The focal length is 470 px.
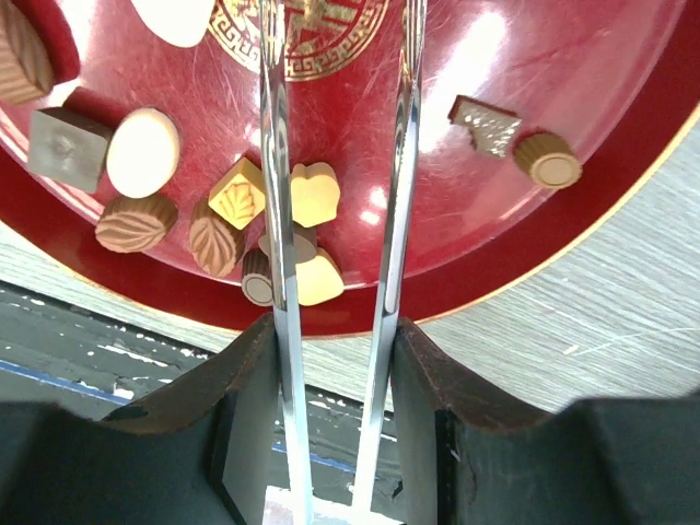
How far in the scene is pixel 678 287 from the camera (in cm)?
25.1

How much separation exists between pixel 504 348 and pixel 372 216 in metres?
0.120

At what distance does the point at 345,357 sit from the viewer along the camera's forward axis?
0.278 m

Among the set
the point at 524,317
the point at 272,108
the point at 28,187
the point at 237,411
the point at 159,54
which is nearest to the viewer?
the point at 237,411

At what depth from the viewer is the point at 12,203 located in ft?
0.640

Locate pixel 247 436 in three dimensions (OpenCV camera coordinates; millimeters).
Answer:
(-20, 33, 89)

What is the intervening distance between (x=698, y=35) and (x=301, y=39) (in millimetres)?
141

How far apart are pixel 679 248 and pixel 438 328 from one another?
0.127 metres

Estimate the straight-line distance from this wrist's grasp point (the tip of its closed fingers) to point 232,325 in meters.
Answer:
0.095

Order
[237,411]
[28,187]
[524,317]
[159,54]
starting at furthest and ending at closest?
[524,317] > [28,187] > [159,54] > [237,411]

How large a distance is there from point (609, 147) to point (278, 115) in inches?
5.96

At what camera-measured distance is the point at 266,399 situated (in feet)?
0.362

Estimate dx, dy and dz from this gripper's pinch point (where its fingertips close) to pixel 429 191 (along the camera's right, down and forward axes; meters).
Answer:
(0.041, -0.052, 0.065)

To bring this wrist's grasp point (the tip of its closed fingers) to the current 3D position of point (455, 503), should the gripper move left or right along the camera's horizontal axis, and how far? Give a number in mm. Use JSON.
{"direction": "right", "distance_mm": 20}

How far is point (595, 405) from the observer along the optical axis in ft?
0.114

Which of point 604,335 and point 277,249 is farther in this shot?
point 604,335

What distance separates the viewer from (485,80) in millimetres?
187

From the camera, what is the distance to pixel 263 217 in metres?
0.215

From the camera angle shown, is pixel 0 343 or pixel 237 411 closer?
pixel 237 411

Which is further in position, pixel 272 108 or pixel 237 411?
pixel 272 108

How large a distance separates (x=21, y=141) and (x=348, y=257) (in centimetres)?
15.1

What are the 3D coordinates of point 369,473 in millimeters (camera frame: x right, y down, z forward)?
(6, 66, 147)

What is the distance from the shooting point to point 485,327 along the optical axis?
0.266m

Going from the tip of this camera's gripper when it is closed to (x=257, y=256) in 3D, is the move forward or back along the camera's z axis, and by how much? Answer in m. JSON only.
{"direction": "forward", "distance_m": 0.074}

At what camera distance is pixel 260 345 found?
11.3 cm

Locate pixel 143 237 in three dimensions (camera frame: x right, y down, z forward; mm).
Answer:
(-91, -11, 207)

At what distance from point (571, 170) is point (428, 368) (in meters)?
0.132
